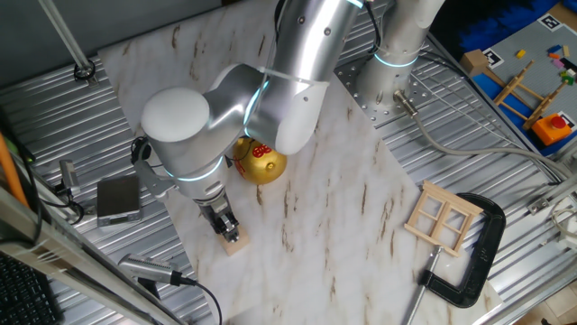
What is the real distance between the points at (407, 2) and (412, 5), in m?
0.014
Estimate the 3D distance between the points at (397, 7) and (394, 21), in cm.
3.4
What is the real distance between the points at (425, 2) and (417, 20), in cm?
6.3
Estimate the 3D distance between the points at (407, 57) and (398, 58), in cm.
2.3
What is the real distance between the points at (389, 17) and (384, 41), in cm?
6.3
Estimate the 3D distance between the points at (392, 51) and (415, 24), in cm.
10.0
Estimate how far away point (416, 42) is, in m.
1.011
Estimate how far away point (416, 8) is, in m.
0.903
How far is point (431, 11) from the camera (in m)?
0.913
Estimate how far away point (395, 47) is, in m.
1.023
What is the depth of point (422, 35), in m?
0.997
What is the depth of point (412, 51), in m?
1.037
